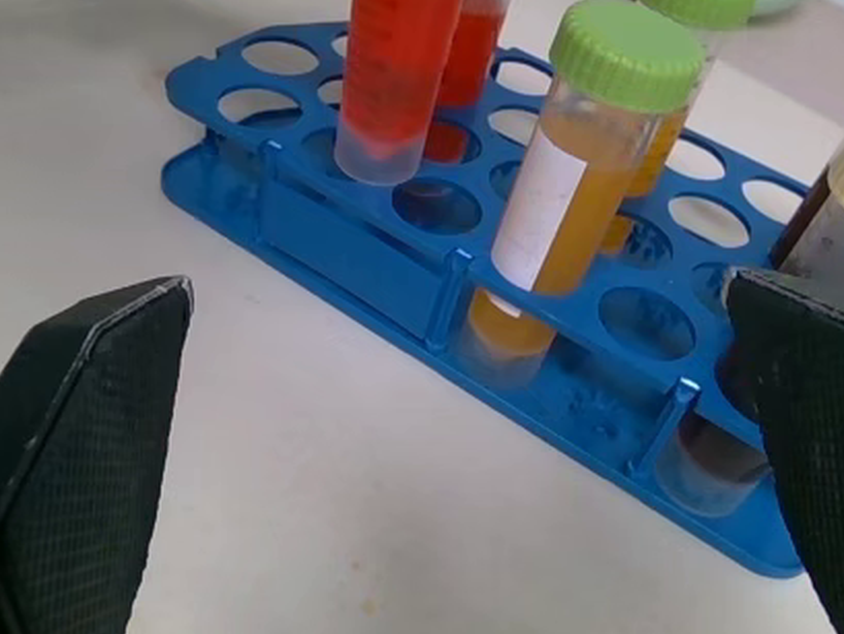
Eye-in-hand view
<question>Quick one: is the green cap at pixel 620,52 under 0.02 m wide? Answer yes or no.</question>
<answer>no</answer>
